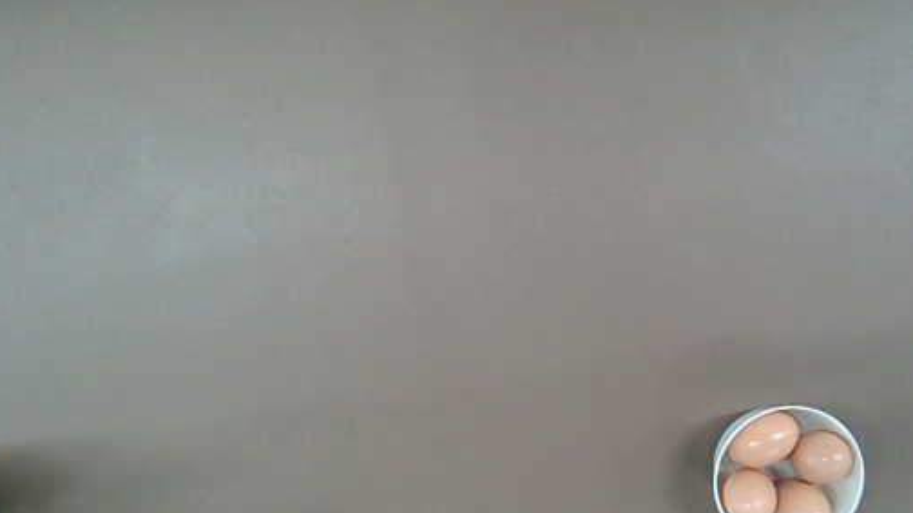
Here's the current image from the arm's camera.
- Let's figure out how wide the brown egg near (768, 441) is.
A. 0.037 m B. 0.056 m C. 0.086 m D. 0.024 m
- A. 0.037 m
